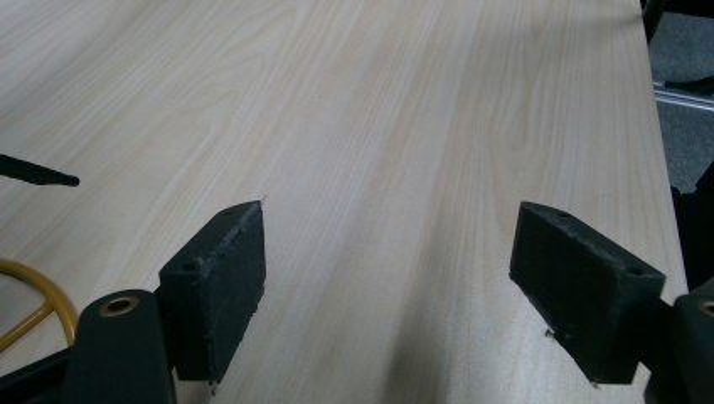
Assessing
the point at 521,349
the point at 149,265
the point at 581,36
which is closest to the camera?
the point at 521,349

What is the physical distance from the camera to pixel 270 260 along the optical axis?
156 millimetres

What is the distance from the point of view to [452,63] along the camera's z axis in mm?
227

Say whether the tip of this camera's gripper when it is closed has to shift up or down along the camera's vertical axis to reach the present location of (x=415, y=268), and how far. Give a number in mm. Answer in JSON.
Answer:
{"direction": "down", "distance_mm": 20}

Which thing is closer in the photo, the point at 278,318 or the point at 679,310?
the point at 679,310

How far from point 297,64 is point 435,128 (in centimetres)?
9.8

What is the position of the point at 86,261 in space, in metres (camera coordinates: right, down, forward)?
(-0.117, 0.026, 0.157)

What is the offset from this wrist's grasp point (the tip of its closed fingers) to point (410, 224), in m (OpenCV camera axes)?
(0.014, 0.003, 0.050)

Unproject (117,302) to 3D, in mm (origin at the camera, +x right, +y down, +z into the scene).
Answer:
(-44, 18, 67)

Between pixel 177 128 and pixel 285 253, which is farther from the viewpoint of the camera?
pixel 177 128

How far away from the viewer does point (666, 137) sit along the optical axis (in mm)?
1030

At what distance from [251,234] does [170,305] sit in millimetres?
26

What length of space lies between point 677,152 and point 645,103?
1074mm

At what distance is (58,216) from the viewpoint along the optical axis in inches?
6.70

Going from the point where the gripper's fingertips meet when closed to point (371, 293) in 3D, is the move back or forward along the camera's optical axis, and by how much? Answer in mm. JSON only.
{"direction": "forward", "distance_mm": 33}

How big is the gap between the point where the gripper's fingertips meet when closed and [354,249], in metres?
0.05

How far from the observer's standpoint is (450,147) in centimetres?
18.8

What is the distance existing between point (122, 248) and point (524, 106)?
21.5 centimetres

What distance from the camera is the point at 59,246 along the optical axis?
0.16 meters

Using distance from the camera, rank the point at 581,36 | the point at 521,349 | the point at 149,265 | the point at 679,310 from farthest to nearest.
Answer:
the point at 581,36 → the point at 149,265 → the point at 521,349 → the point at 679,310

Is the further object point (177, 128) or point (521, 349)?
point (177, 128)

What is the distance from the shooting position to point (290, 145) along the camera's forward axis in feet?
0.63

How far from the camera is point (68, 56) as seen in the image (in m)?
0.24

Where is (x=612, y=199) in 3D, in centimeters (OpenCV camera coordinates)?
(11.8, -0.1, 16.9)

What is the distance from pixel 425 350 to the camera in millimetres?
134

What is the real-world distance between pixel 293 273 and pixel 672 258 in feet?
0.52

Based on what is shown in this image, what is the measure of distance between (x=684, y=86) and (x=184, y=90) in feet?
4.96
